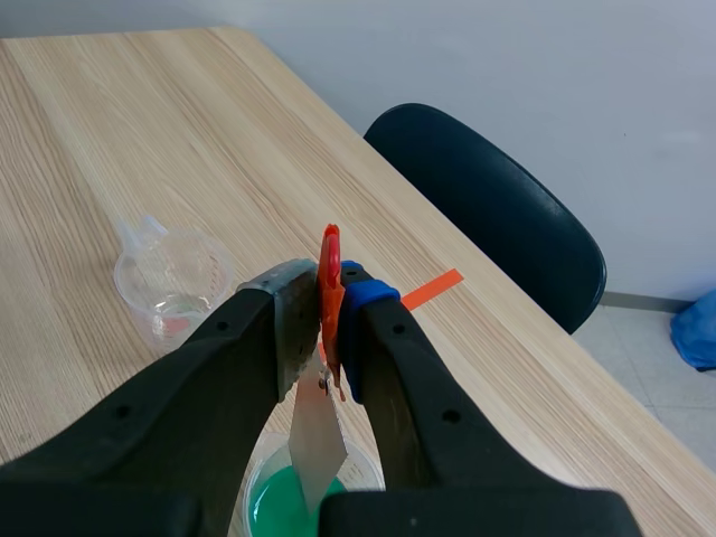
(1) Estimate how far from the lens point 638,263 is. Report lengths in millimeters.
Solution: around 1486 millimeters
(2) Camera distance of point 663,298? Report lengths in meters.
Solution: around 1.667 meters
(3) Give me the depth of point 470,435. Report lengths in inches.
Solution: around 2.4 inches
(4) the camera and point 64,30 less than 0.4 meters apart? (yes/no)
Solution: no
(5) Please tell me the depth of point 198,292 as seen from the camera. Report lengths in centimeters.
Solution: around 45.2 centimeters
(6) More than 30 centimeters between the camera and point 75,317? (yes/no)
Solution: yes
